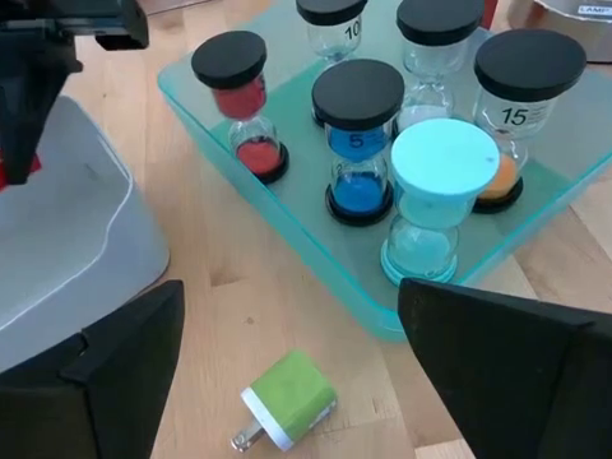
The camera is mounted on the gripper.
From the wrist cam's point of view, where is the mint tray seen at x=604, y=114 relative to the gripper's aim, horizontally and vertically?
Right 18.2 centimeters, up 3.5 centimeters
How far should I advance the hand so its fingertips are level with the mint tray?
Approx. 14.1 centimeters
